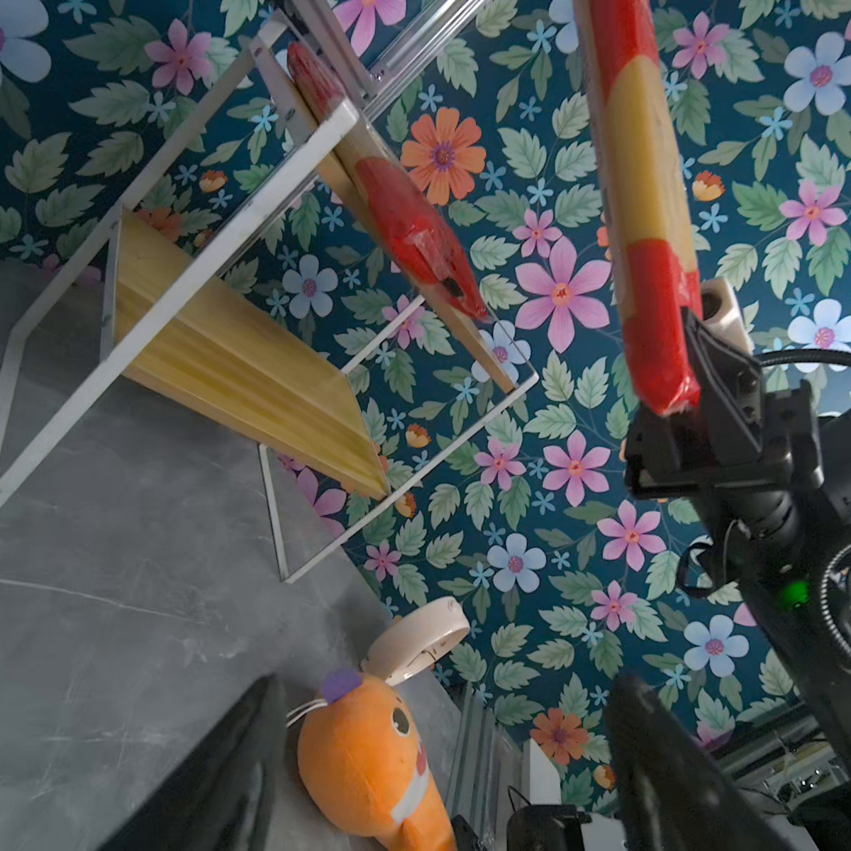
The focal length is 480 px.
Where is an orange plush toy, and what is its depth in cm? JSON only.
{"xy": [363, 760], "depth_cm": 37.1}
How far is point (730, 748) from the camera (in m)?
0.69
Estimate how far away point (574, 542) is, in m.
0.71
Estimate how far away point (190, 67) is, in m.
0.48
